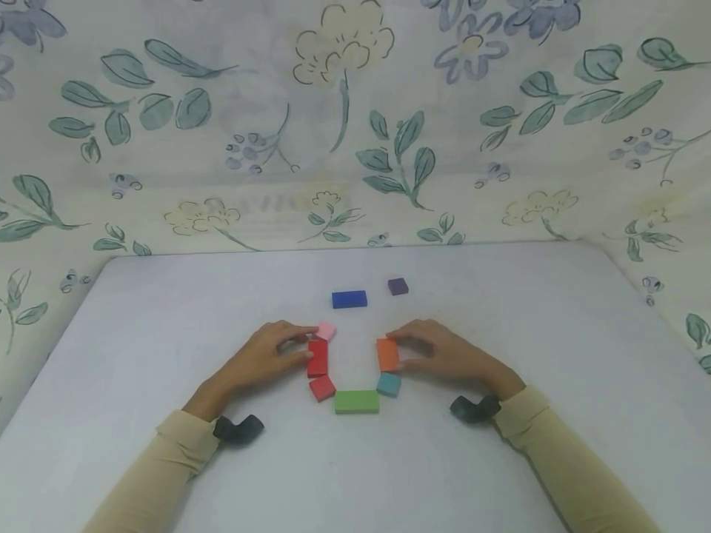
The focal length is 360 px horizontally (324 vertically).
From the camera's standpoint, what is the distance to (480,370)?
0.50m

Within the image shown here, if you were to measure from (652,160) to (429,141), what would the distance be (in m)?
0.34

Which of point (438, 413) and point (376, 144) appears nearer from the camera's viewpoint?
point (438, 413)

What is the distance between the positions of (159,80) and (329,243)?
398 millimetres

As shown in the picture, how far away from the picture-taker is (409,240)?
0.73 meters

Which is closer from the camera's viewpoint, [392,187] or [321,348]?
[321,348]

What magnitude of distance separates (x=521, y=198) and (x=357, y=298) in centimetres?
36.0

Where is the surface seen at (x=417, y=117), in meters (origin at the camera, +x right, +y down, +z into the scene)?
(0.092, -0.246, 0.536)

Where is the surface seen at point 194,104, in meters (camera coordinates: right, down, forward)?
(-0.218, -0.245, 0.480)

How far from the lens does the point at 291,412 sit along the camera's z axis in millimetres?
491

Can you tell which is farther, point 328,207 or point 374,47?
point 328,207

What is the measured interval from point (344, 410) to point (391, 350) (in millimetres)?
123

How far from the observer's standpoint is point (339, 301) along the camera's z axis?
624 millimetres

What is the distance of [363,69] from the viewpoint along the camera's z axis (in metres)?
0.47

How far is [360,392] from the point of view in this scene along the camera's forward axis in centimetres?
51.1

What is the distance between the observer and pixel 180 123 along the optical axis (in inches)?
19.68

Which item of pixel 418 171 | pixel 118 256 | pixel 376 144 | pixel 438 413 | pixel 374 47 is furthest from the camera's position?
pixel 118 256

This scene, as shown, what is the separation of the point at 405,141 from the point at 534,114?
19.5 cm

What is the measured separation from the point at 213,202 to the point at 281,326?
272 mm

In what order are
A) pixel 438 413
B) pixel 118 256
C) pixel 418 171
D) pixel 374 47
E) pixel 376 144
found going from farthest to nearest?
pixel 118 256, pixel 418 171, pixel 376 144, pixel 438 413, pixel 374 47

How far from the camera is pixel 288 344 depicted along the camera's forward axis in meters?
0.57

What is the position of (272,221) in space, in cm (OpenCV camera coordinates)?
(-15.5, -9.4, 66.7)

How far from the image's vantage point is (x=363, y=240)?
0.72 metres
